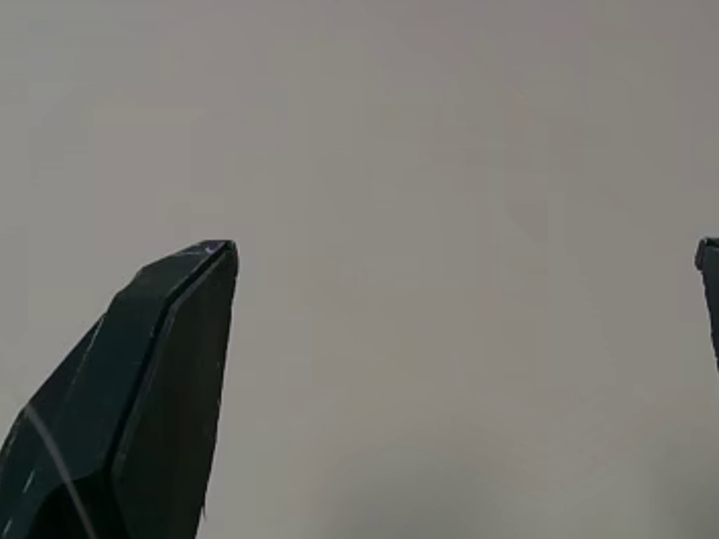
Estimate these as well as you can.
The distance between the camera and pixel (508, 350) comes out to 22.3 centimetres.
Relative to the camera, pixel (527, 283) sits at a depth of 24.4 centimetres.
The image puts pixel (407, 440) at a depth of 20.2 centimetres.
